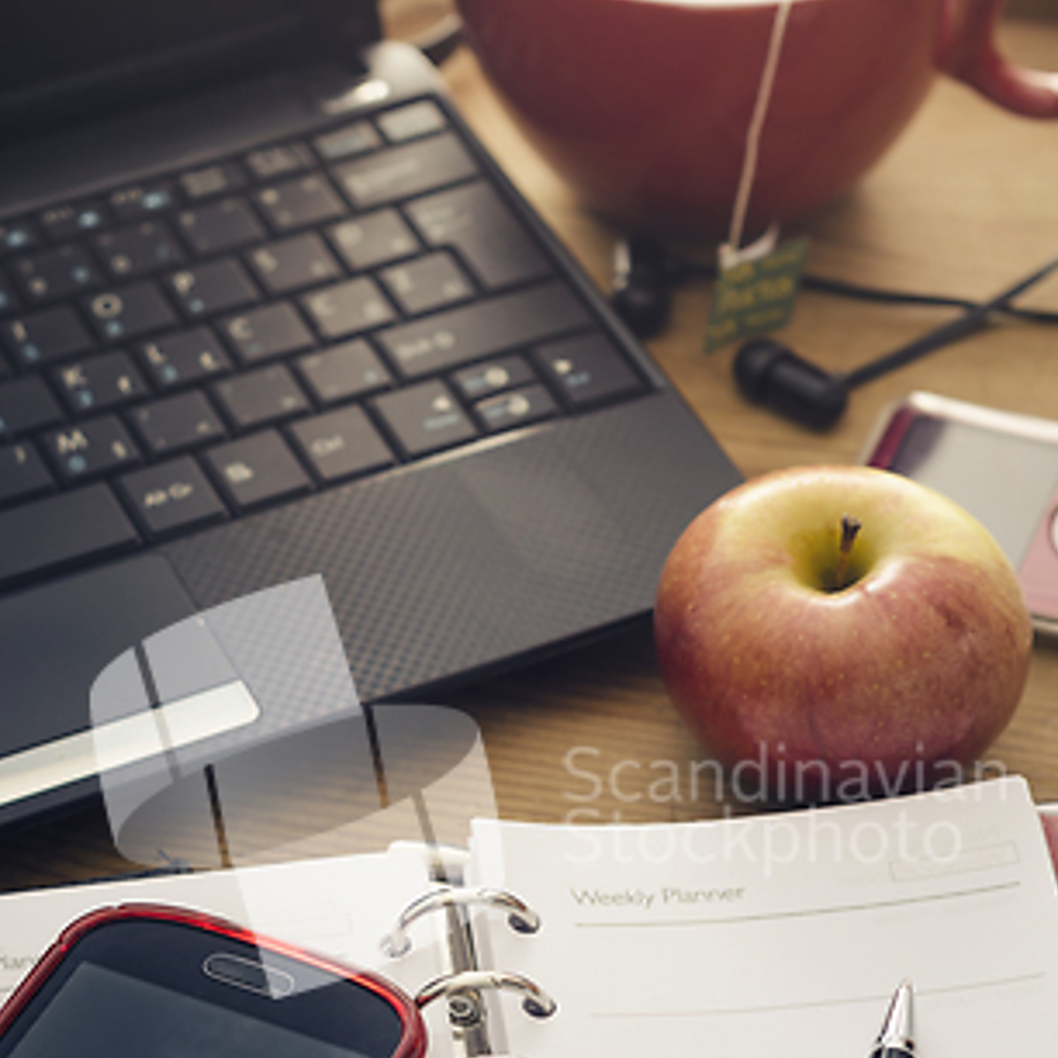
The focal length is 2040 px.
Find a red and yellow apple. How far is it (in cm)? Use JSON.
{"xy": [841, 634], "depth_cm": 41.3}
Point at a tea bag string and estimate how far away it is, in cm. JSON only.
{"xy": [755, 129], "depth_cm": 49.6}
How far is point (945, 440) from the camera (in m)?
0.485
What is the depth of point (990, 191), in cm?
56.9
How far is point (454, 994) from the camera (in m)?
0.401
